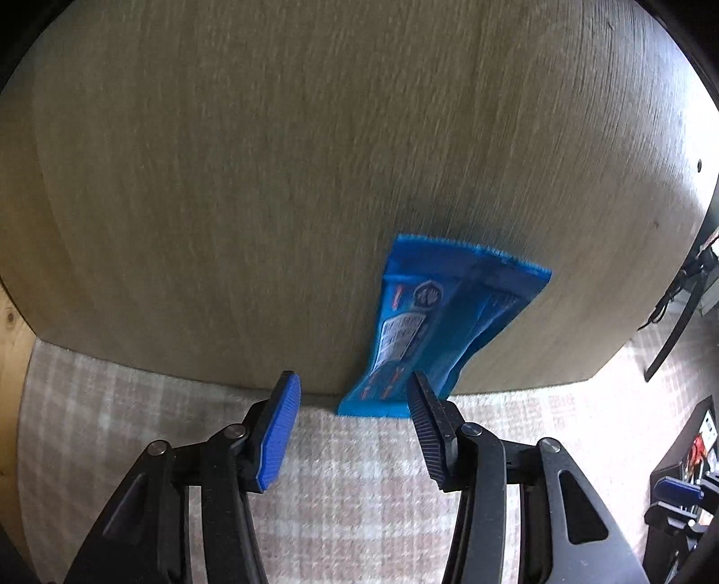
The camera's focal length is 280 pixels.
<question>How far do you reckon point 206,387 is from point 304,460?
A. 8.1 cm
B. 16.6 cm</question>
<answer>A</answer>
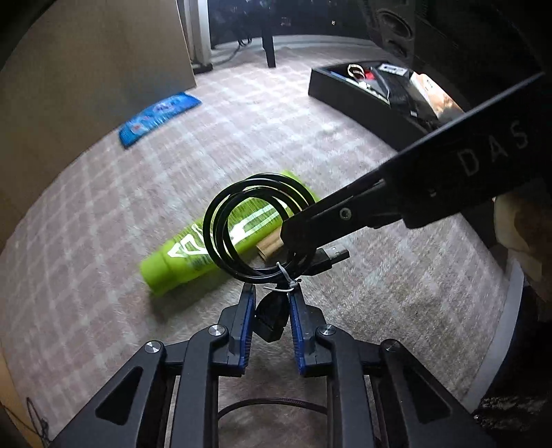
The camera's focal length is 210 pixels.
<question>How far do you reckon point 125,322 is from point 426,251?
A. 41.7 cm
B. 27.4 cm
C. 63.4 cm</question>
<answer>B</answer>
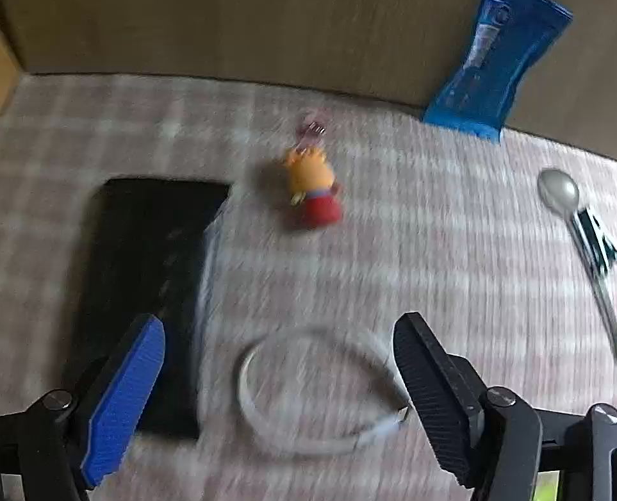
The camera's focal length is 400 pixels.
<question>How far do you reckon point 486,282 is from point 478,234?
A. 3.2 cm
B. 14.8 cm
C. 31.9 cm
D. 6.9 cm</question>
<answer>A</answer>
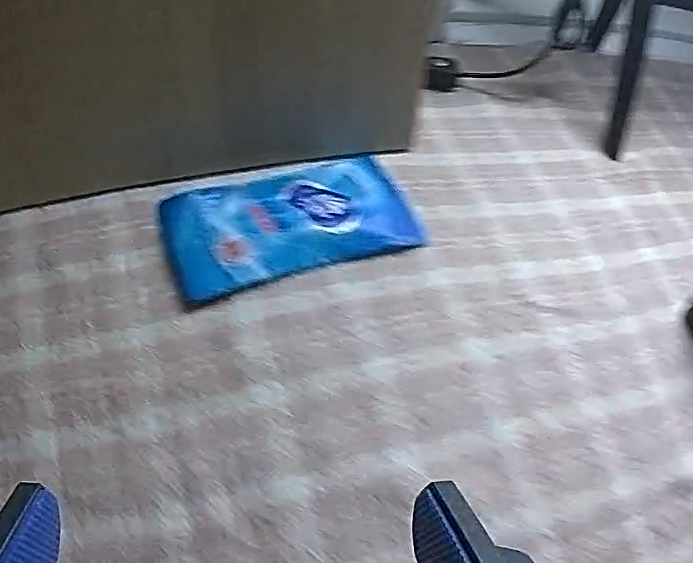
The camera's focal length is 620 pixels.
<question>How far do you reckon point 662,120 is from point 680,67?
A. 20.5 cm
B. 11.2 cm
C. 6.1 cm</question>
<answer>B</answer>
